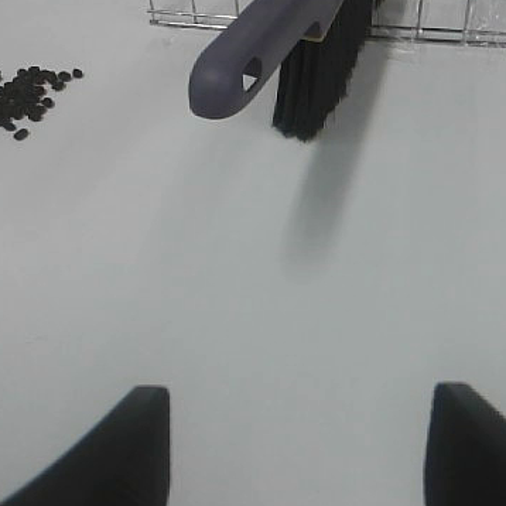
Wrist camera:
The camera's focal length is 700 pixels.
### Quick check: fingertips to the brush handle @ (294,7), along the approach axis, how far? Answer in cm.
Estimated 28.6 cm.

